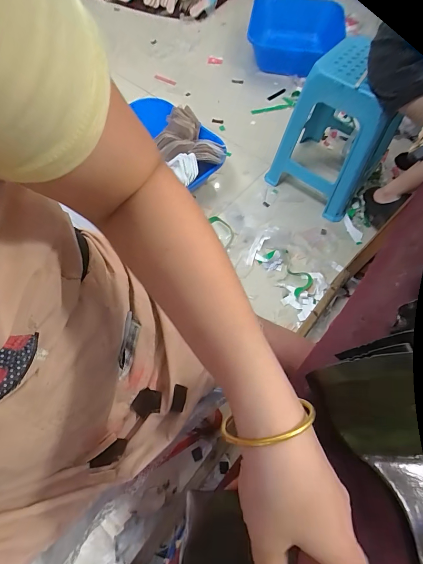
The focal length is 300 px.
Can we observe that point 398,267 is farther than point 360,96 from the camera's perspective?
No

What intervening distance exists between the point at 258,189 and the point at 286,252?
0.331 metres

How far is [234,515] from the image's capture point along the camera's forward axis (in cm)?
19.5

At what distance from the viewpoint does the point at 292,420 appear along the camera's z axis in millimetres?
165

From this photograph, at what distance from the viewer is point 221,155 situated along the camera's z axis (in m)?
1.128

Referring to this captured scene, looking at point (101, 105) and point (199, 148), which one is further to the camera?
point (199, 148)

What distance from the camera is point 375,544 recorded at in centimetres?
24.0

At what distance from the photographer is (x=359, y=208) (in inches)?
47.88

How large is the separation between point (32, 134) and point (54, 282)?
0.162 metres

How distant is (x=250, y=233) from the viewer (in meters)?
1.164

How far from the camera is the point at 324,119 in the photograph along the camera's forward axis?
125.1 cm

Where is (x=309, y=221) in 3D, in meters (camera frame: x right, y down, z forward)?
(0.405, -0.251, 1.239)

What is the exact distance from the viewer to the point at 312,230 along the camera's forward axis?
123.4cm

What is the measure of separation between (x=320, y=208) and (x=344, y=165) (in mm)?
179

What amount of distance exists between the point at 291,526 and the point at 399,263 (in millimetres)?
316

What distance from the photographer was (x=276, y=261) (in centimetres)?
113.0

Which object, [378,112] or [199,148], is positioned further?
[199,148]

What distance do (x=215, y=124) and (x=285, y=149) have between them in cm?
41.7

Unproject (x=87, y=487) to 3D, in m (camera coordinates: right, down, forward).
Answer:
(-0.137, 0.226, 0.330)

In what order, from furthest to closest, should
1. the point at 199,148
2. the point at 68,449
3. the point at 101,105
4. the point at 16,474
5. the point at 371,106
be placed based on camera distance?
1. the point at 199,148
2. the point at 371,106
3. the point at 68,449
4. the point at 16,474
5. the point at 101,105

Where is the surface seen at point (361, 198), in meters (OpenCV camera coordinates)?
(0.618, -0.347, 1.241)

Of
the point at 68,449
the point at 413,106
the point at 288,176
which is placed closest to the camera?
the point at 68,449

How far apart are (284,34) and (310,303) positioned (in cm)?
152.3
